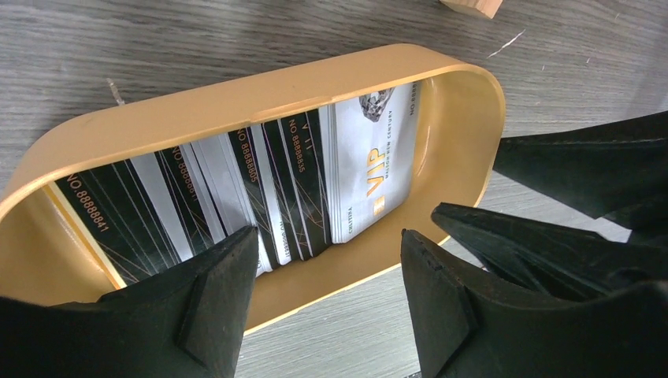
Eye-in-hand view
What's the distance to point (72, 98) from the camera position?
A) 9.6 inches
B) 0.9 inches
C) 2.0 inches
D) 4.4 inches
D) 4.4 inches
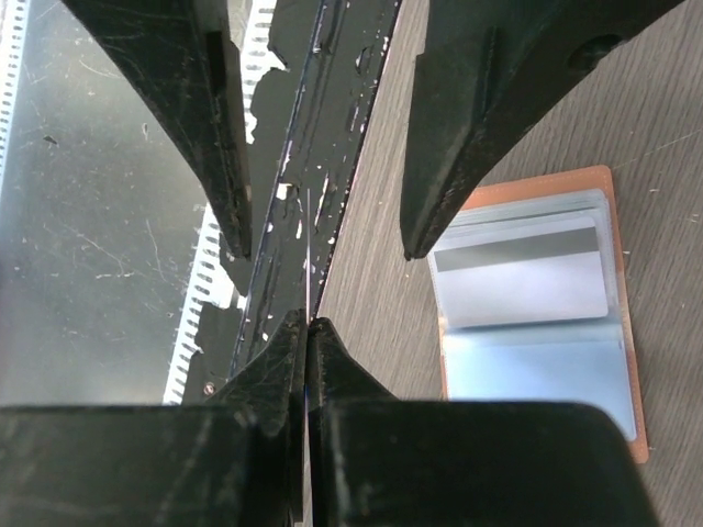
What's the distance to point (33, 352) from the camera position?
A) 66.9 inches
B) 20.3 inches
C) 11.2 inches
D) 36.8 inches
B) 20.3 inches
